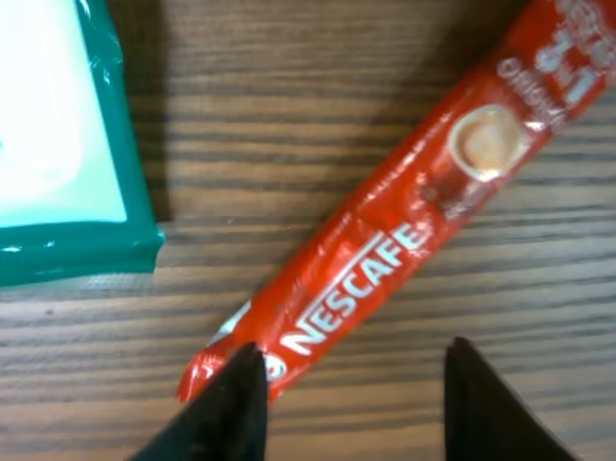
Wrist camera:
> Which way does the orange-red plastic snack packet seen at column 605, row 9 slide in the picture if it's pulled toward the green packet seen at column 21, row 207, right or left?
Left
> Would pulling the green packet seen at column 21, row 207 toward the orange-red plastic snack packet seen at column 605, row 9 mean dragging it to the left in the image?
No
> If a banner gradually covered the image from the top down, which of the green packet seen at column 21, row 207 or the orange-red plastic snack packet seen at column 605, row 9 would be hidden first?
The orange-red plastic snack packet
